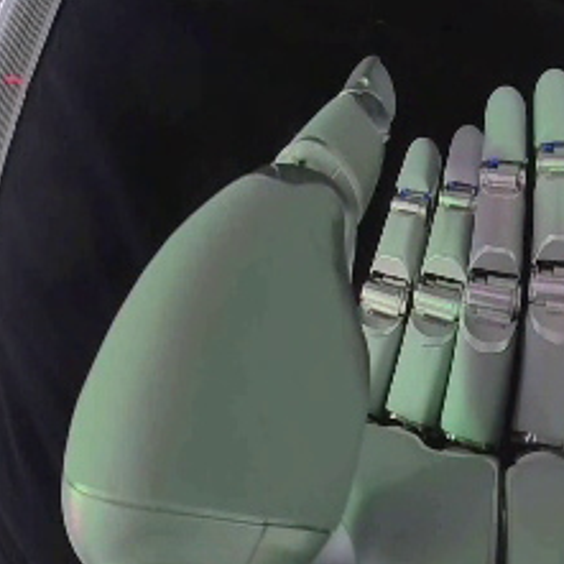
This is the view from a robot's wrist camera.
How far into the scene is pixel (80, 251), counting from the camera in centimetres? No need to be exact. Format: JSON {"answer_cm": 79}
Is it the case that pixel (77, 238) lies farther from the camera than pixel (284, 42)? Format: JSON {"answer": true}
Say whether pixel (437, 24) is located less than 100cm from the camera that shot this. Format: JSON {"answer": true}
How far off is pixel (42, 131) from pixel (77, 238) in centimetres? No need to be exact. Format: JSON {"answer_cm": 42}
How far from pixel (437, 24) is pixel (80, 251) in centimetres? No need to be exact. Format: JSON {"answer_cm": 87}
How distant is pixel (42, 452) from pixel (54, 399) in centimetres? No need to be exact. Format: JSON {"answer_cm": 17}
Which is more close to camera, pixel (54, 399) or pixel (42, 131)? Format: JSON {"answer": "pixel (54, 399)"}
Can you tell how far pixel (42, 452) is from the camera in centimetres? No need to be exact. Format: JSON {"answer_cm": 84}
